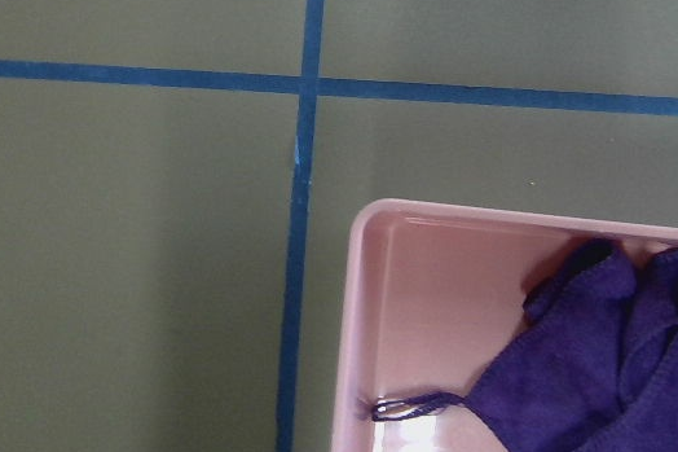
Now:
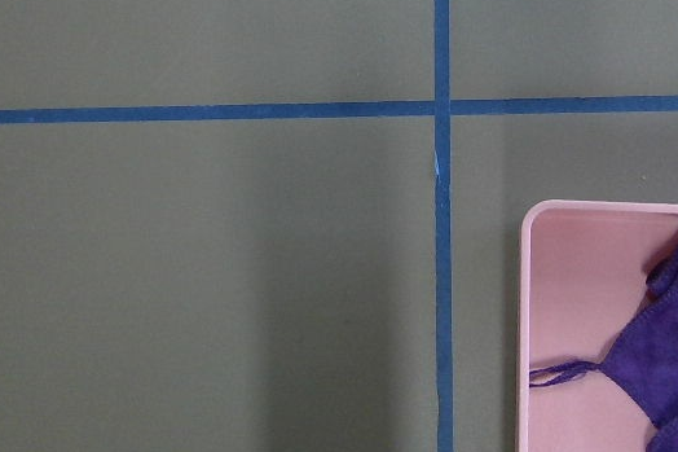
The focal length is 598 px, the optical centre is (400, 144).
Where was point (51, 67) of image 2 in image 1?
out of view
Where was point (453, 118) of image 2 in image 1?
[320, 99]
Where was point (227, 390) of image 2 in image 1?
[23, 406]
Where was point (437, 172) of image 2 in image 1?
[297, 161]
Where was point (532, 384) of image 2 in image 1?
[385, 416]
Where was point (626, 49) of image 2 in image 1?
[524, 35]
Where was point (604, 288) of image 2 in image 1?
[477, 308]
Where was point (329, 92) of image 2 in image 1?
[177, 58]
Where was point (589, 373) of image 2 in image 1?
[451, 408]
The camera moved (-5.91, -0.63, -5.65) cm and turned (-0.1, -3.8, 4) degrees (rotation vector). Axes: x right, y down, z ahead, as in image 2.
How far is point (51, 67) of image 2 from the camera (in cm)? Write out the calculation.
Same point in image 1: out of view, so can't triangulate
Depth ≈ 42.6 cm
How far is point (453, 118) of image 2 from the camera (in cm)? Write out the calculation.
Same point in image 1: (320, 99)
Lens distortion: small
Corrected for the turn = (320, 99) rotated by (0.1, 3.8, -4) degrees = (357, 103)
Shift in x = 357 − 453 = -96 px
Pixels from centre = 357 − 400 = -43 px
Depth = (focal length × move right − pixels from centre × move ahead) / shift = (598 × (-5.91) − (-43) × (-5.65)) / (-96) = (-3534.18 − 242.95) / (-96) = -3777.13 / (-96) = 39.3 cm
